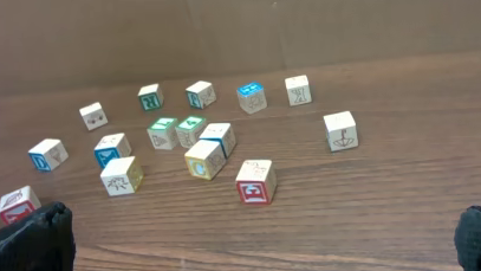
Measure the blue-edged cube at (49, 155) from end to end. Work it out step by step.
Physical span ≈ 4.0 cm
Edge pixels: (40, 142), (56, 166)
Span in pixels = √((56 − 40)² + (166 − 142)²) = 29 px
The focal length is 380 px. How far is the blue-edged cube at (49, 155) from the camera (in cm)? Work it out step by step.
Distance = focal length × physical span ÷ span in pixels = 380 × 4.0 ÷ 29 = 52.4 cm
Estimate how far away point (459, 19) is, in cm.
56.3
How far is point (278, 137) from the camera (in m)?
0.469
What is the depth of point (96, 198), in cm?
43.4
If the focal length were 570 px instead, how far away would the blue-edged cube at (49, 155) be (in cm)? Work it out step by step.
Distance = focal length × physical span ÷ span in pixels = 570 × 4.0 ÷ 29 = 78.6 cm
